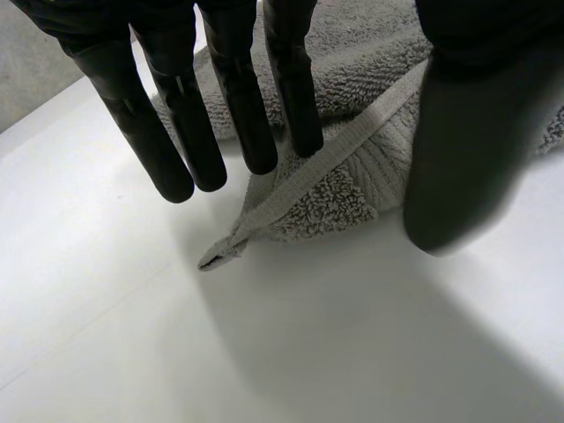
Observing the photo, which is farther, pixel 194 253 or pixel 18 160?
pixel 18 160

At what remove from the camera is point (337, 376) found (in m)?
0.140

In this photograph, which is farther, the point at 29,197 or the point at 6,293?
the point at 29,197

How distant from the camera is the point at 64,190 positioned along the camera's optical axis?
0.958ft

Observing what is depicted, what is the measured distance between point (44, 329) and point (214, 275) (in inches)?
4.22

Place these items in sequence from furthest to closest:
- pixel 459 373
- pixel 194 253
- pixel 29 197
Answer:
pixel 29 197, pixel 194 253, pixel 459 373

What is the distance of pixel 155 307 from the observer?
18.2 cm

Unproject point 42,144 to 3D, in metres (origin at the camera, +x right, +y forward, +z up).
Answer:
(-0.281, 0.401, 0.082)

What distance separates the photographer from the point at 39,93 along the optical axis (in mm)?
563

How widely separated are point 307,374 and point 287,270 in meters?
0.048

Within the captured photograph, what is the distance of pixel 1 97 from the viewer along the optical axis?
54.5cm

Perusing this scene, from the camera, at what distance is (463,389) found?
0.127 metres

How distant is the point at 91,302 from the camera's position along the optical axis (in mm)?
197

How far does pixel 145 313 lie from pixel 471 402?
0.501 feet

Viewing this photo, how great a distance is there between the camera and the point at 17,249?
0.261 metres

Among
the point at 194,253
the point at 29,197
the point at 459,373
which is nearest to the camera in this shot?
the point at 459,373

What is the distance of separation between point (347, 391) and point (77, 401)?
5.14 inches

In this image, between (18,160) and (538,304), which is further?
(18,160)

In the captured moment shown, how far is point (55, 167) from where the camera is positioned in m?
0.339

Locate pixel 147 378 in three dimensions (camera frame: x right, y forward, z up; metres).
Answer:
(-0.064, 0.163, -0.078)

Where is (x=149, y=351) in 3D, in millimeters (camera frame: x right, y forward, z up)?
(-66, 169, -67)

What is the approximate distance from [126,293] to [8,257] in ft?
0.450

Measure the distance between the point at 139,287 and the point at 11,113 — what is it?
0.558 metres
